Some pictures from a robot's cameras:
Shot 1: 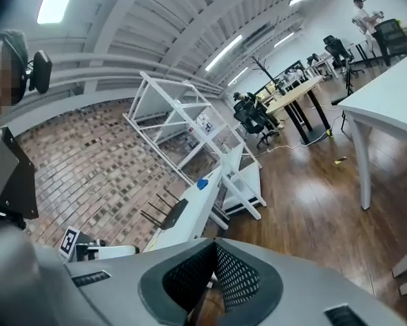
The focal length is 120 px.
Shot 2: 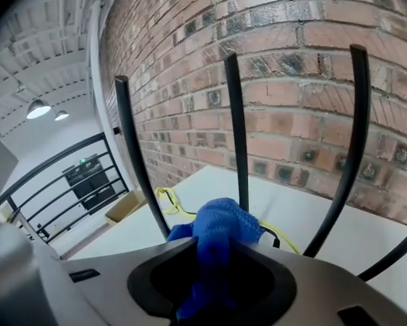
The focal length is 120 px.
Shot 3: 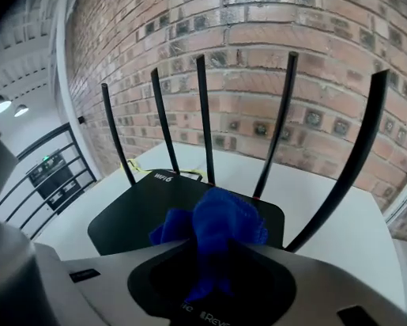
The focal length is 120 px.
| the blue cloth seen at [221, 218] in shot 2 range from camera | 10 cm |
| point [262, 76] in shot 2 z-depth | 21 cm |
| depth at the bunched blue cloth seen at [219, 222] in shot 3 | 9 cm |
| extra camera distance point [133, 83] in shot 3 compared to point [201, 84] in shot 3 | 32 cm |
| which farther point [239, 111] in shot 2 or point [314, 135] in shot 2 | point [314, 135] in shot 2 |
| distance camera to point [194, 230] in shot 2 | 10 cm |
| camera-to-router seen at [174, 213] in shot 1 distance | 81 cm |
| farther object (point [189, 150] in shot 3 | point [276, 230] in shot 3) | point [189, 150] in shot 3 |
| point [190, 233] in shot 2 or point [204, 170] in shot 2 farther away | point [204, 170] in shot 2 |
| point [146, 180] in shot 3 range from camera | 22 cm |
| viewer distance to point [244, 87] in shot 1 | 456 cm |
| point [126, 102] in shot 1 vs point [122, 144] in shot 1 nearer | point [122, 144] in shot 1 |
